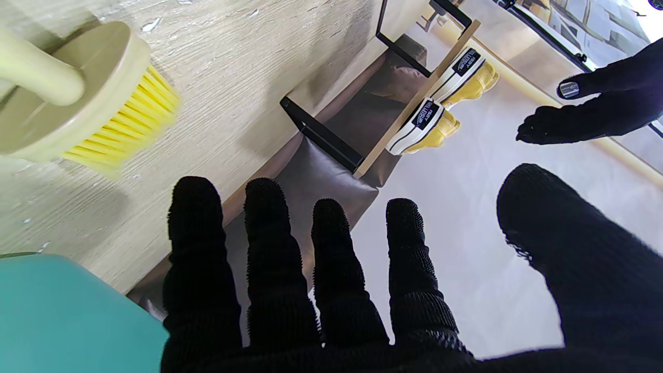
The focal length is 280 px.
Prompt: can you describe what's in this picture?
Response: a tilted view past black gloved fingers shows a yellow-bristled brush and a teal object on a pale worn surface, with a pair of yellow and white shoes on a small rack and another dark hand off to the right.

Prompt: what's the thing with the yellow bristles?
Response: it's a scrub brush with a cream-colored body and handle.

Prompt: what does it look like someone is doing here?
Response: it looks like someone is cleaning or tidying up, maybe getting ready to scrub with a brush.

Prompt: What depth would a depth sensor at the camera report for the wooden brush near (78, 98)? Give it in mm. Answer in JSON.
Response: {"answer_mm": 136}

